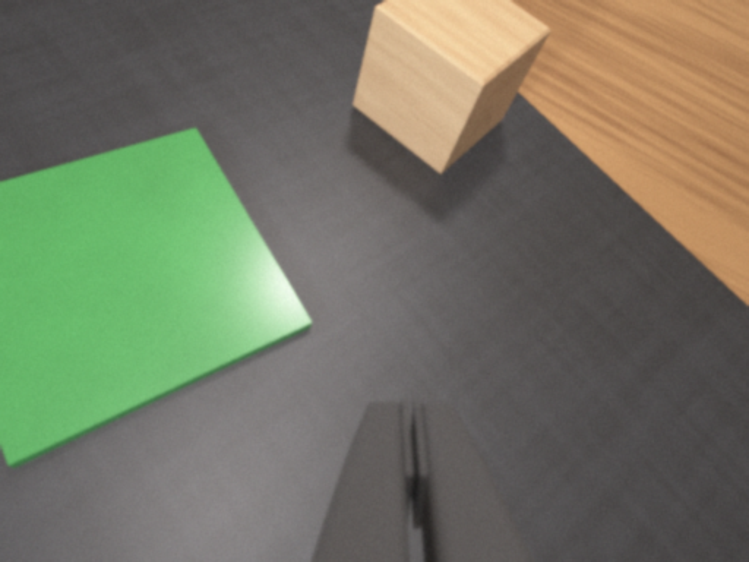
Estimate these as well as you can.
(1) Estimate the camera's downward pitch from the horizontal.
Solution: 59°
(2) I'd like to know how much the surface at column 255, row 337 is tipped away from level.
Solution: 1°
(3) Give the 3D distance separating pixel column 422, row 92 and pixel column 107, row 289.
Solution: 4.9 in
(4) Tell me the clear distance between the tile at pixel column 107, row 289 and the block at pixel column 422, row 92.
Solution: 2.5 in
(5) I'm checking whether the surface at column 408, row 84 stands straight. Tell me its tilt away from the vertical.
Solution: 0°
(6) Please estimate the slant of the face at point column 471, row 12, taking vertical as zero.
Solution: 90°
